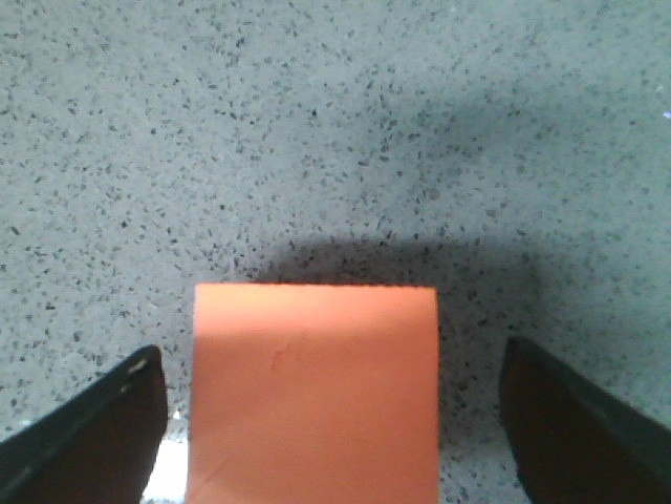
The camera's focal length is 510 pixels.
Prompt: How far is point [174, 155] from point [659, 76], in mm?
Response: Somewhere around 191 mm.

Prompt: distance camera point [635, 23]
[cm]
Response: Looks like 20.8 cm.

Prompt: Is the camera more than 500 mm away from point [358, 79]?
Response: No.

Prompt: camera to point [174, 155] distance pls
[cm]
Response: It's about 19.3 cm away.

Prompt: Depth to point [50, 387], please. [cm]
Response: The camera is 17.9 cm from point [50, 387].

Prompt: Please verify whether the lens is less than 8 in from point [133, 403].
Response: Yes.

